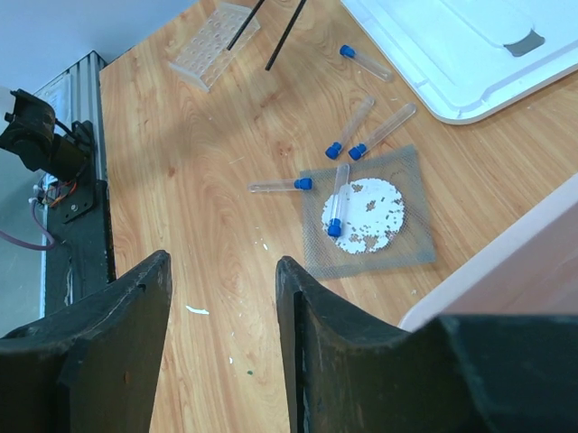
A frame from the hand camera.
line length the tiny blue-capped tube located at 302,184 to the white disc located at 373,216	8.1 cm
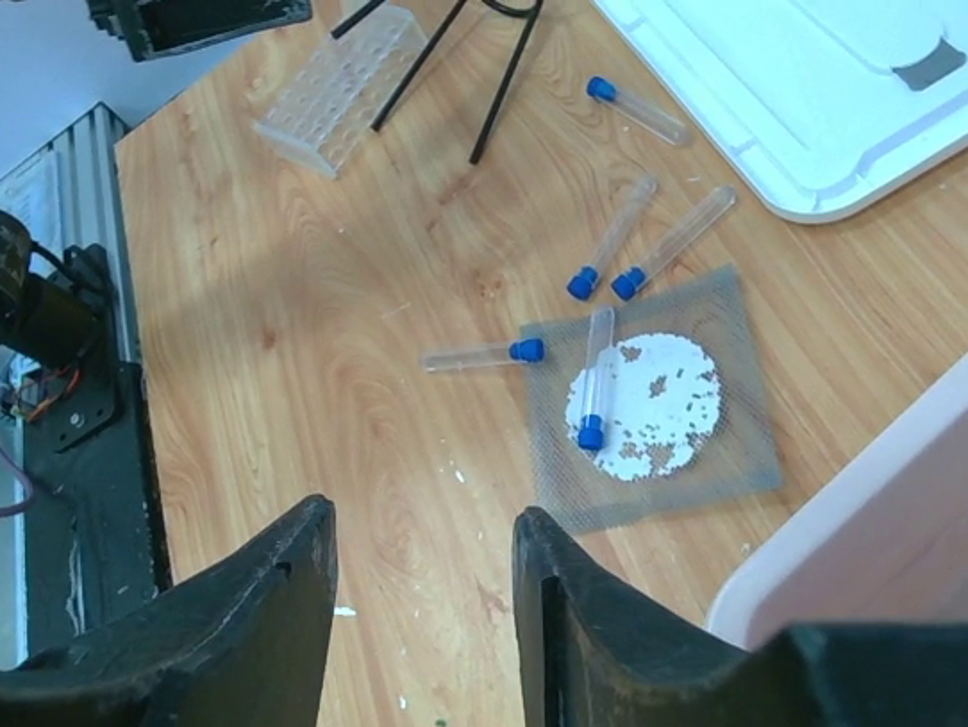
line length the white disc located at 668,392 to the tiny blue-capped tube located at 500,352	10.3 cm
